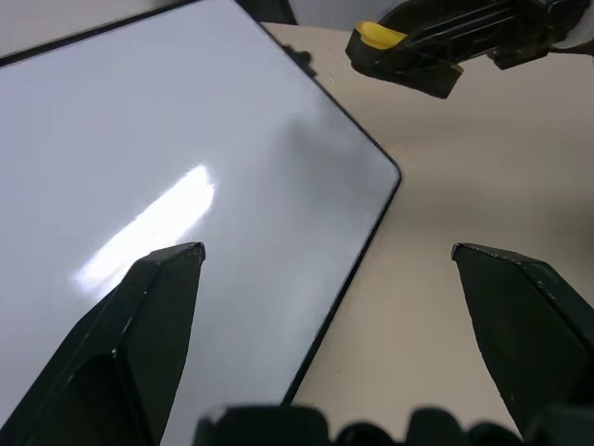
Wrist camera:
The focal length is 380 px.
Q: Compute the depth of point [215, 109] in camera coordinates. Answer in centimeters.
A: Around 23.1 cm
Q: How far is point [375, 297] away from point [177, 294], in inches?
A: Around 6.5 in
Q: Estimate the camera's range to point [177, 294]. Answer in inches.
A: Around 3.3 in
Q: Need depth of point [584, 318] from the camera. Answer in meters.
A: Around 0.064 m
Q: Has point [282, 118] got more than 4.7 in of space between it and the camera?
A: Yep
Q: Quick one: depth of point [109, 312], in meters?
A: Around 0.065 m
